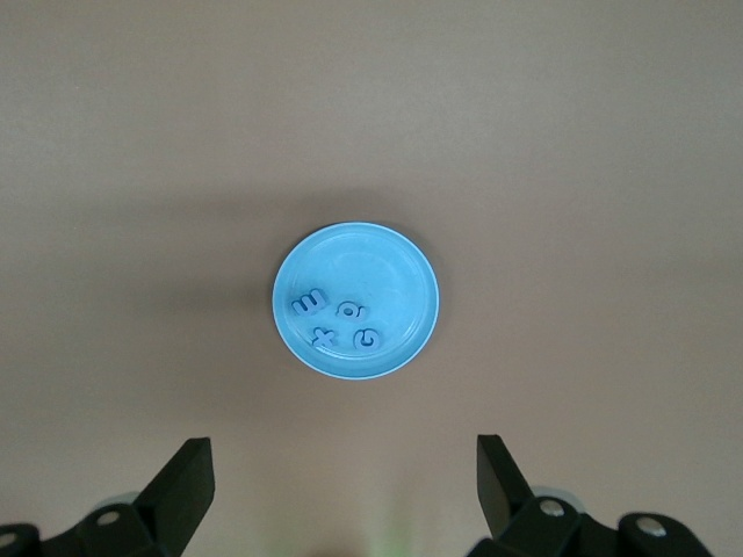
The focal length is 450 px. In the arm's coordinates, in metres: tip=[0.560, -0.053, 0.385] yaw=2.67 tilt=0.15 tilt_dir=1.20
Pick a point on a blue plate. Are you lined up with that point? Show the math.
Blue plate: pixel (361, 261)
Spot straight below the gripper: (356, 244)
Gap right in the image ~ 0.006 m
Gap up in the image ~ -0.022 m
Image right, in the arm's axes = (cos(yaw), sin(yaw)) = (cos(2.67), sin(2.67)) = (-0.891, 0.454)
Image up, in the arm's axes = (-sin(yaw), cos(yaw)) = (-0.454, -0.891)
Move = gap right * image right + gap up * image up = 0.006 * (-0.891, 0.454) + (-0.022) * (-0.454, -0.891) = (0.005, 0.022) m
Target = tip + move = (0.560, -0.053) + (0.005, 0.022) = (0.565, -0.031) m
Distance to move = sqrt(0.005**2 + 0.022**2) = 0.023 m
Lined up (within 0.02 m)? 0.023 >= 0.02, so no
